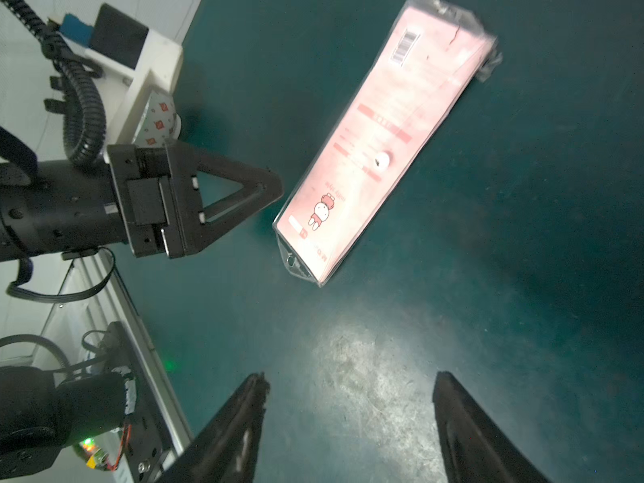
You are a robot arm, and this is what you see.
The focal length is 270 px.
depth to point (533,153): 16.8 cm
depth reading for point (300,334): 25.0 cm
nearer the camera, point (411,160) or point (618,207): point (618,207)
